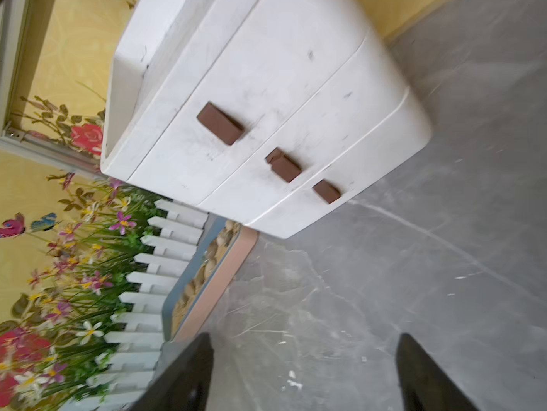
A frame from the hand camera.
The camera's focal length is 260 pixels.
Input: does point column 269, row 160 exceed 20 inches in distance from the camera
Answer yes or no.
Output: No.
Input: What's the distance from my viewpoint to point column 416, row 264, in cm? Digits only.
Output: 25.9
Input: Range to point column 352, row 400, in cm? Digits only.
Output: 26.6
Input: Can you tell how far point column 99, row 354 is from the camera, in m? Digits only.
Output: 0.554
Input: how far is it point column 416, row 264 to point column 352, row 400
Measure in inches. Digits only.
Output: 5.7
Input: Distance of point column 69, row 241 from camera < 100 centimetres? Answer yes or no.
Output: Yes.
